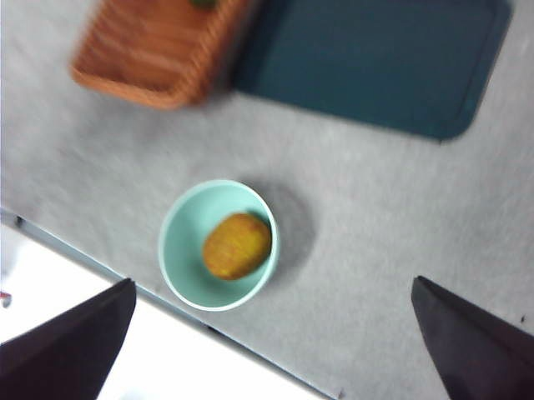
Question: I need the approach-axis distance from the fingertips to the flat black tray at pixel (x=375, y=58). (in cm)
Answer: That'd be 31cm.

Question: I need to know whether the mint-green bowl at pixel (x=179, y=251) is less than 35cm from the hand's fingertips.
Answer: Yes

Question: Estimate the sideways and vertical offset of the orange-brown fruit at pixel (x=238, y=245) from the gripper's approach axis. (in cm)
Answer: The gripper should go 3cm to the left and 9cm down.

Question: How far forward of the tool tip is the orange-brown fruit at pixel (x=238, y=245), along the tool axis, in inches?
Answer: 8in more.

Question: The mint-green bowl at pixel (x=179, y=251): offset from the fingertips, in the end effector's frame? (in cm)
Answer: In gripper coordinates, the offset from the fingertips to the mint-green bowl at pixel (x=179, y=251) is 9cm to the left, 11cm down and 23cm forward.

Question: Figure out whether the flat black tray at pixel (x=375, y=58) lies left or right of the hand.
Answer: Right!

